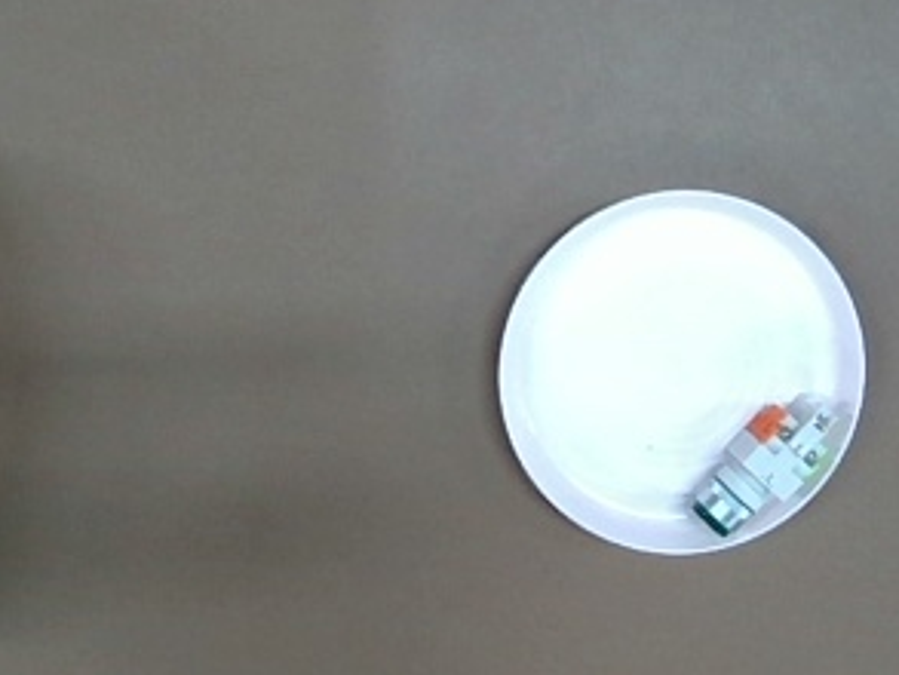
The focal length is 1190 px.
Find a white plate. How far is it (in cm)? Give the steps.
Location: (685, 311)
Endpoints: (501, 372), (863, 372)
Size in the image = 863 - 501 = 362 px
Real size ~ 18.4 cm
Distance = focal length * real size / size in the image = 1190 * 18.4 / 362 = 60.5 cm
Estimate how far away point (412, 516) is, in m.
0.619
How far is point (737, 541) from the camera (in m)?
0.606
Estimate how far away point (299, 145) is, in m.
0.597
